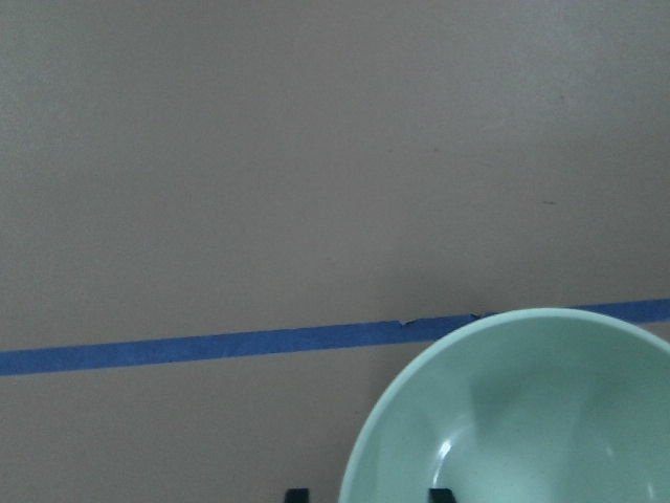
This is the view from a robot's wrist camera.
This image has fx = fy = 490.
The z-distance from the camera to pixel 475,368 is 18.5 cm.
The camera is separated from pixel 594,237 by 21.3 cm.
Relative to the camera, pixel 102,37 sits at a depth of 23.2 cm.
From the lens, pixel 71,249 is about 20.9 cm away.
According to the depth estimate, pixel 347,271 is 20.9 cm from the camera.
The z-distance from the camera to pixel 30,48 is 23.0 cm.
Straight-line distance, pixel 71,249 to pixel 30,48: 10.3 cm.
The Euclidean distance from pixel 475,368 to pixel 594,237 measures 8.4 cm.
